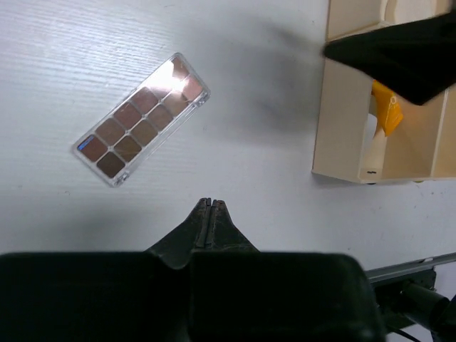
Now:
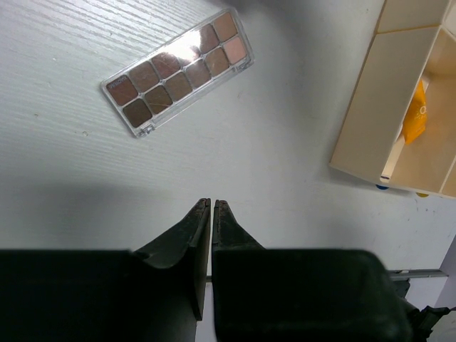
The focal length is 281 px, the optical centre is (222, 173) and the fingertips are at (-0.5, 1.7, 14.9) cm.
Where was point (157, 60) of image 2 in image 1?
[119, 114]
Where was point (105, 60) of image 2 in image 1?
[71, 125]
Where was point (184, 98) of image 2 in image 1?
[151, 142]
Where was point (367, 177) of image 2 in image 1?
[350, 178]
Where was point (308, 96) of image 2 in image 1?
[274, 113]
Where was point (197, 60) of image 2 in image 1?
[156, 106]
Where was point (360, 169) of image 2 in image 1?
[340, 171]
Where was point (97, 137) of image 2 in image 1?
[78, 194]
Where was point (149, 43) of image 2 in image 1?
[109, 102]
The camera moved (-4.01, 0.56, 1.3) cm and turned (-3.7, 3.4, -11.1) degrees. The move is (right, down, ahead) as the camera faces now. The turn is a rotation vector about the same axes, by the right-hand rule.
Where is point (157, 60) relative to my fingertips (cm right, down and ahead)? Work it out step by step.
In image 1: (119, 114)
Lens distortion: small
Corrected for the turn = (119, 114) rotated by (3.7, -3.4, 11.1) degrees = (113, 72)
Shift in x = 113 − 157 = -44 px
Pixels from centre = 113 − 222 = -109 px
Depth = (focal length × move right − pixels from centre × move ahead) / shift = (281 × (-4.01) − (-109) × 1.3) / (-44) = (-1126.81 − (-141.7)) / (-44) = -985.11 / (-44) = 22.4 cm
Right of the camera ≈ -5.2 cm
Down from the camera ≈ -9.2 cm
Offset = (right, down, depth) − fingertips = (-5.2, -9.2, 22.4) − (-0.5, 1.7, 14.9) = (-4.7, -10.9, 7.5) cm
Between the fingers? no
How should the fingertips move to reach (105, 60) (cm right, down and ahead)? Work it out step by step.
In image 1: (71, 125)
Lens distortion: small
Corrected for the turn = (71, 125) rotated by (3.7, -3.4, 11.1) degrees = (61, 73)
Shift in x = 61 − 105 = -44 px
Pixels from centre = 61 − 222 = -161 px
Depth = (focal length × move right − pixels from centre × move ahead) / shift = (281 × (-4.01) − (-161) × 1.3) / (-44) = (-1126.81 − (-209.3)) / (-44) = -917.51 / (-44) = 20.9 cm
Right of the camera ≈ -8.9 cm
Down from the camera ≈ -8.6 cm
Offset = (right, down, depth) − fingertips = (-8.9, -8.6, 20.9) − (-0.5, 1.7, 14.9) = (-8.4, -10.3, 6.0) cm
Between the fingers? no
